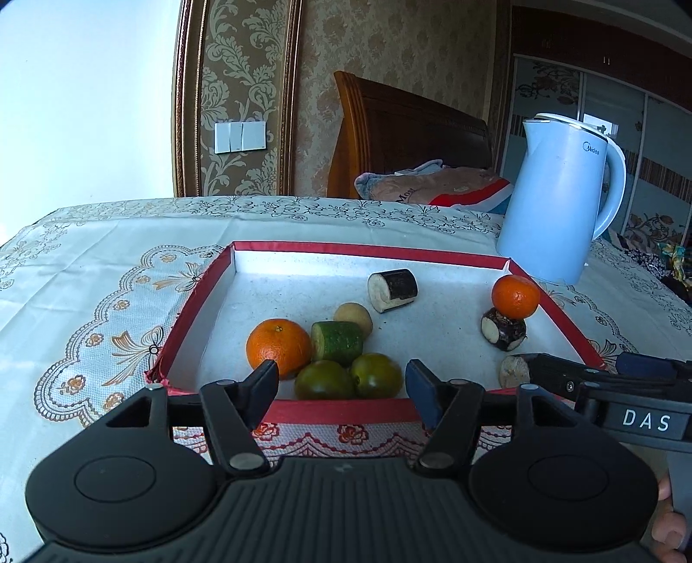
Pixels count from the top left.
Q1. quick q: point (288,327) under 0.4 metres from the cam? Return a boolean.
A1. True

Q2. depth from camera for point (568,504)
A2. Roughly 0.039 metres.

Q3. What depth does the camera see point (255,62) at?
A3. Roughly 0.771 metres.

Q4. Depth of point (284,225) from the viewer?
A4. Roughly 0.462 metres.

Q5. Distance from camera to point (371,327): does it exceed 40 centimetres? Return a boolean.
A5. False

